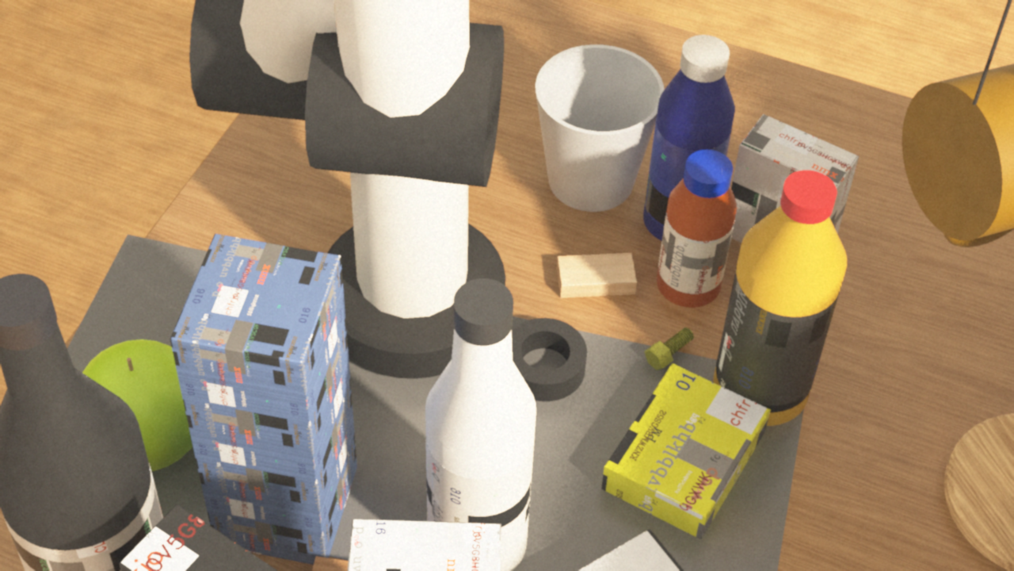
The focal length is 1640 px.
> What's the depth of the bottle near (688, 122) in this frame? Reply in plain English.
Roughly 106.3cm.
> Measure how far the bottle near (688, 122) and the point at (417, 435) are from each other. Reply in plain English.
approx 26.6cm
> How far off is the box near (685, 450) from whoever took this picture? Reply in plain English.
Approximately 101.0cm.
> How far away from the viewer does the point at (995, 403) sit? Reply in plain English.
107.3cm.
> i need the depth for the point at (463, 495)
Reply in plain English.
Its depth is about 90.5cm.
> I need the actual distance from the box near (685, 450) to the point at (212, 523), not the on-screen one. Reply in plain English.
roughly 28.9cm
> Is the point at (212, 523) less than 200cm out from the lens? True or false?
True
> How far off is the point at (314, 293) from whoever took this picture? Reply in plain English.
I'd estimate 85.2cm.
